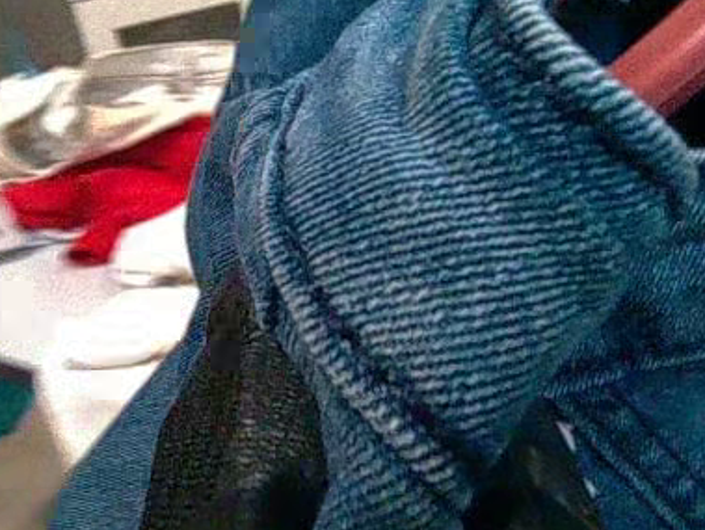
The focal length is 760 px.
Which is the more distant of the surface at (x=49, y=84) and the surface at (x=322, y=147)?
The surface at (x=49, y=84), I'd say.
I want to know how far the surface at (x=125, y=97) is from the surface at (x=371, y=38). (in centimeters)
I get 67.0cm.
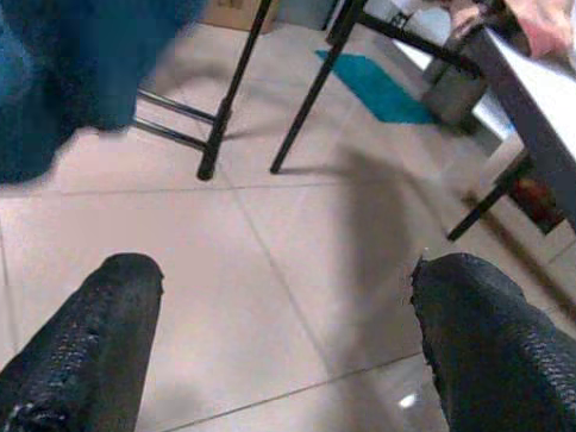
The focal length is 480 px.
Which is the more distant of the surface at (x=208, y=143) and the surface at (x=350, y=360)?
The surface at (x=208, y=143), I'd say.
I want to know how far the surface at (x=528, y=390) is from the surface at (x=273, y=238). (in centimeters)
I get 110.4cm.
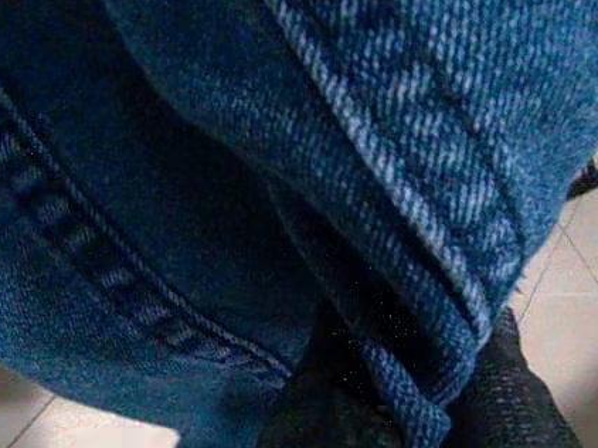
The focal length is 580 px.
Which is the more distant of the surface at (x=75, y=209) and the surface at (x=495, y=288)?
The surface at (x=75, y=209), I'd say.
I want to know how far the surface at (x=149, y=247) is from the surface at (x=388, y=350). (in centimeters)
I get 6.4cm.
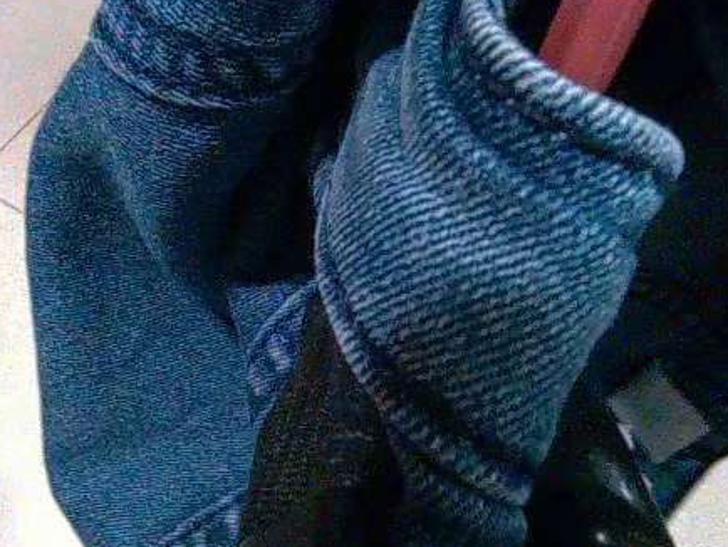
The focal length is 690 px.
Which is the more distant of the surface at (x=361, y=187) and the surface at (x=148, y=329)?
The surface at (x=148, y=329), I'd say.
I want to know how far the surface at (x=210, y=203) is from the surface at (x=173, y=10). (in centimeters)
I get 3.0cm.
